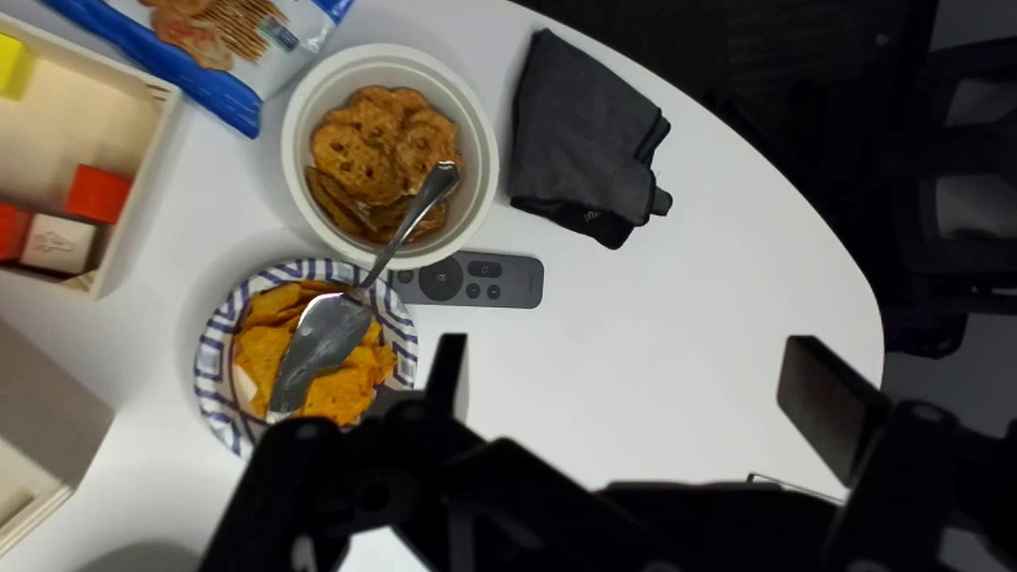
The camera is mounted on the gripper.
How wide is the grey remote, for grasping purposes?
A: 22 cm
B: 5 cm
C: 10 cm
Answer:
B
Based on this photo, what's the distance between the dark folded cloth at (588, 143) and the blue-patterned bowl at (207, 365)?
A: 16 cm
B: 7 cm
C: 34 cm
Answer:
C
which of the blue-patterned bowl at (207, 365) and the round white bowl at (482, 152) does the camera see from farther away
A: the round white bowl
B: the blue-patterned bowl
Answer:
A
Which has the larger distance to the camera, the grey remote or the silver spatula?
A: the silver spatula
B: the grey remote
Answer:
B
